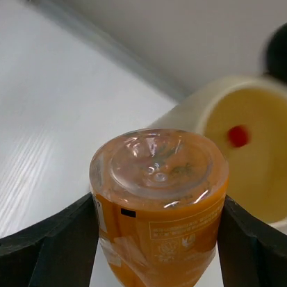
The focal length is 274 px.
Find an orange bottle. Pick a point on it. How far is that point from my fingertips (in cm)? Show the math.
Where the fingertips would meet: pixel (158, 198), depth ≈ 14.9 cm
Orange bottle: pixel (159, 221), depth ≈ 10.5 cm
Forward = object depth − fingertip depth = 10.5 − 14.9 = -4.4 cm
Right of the fingertips ≈ 0.2 cm
Down from the fingertips ≈ 0.3 cm
Straight-line distance = √(forward² + right² + down²) = √((-4.4)² + 0.2² + 0.3²) = 4.4 cm
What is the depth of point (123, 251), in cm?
12.4
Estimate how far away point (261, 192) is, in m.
0.325
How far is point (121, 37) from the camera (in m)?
0.644
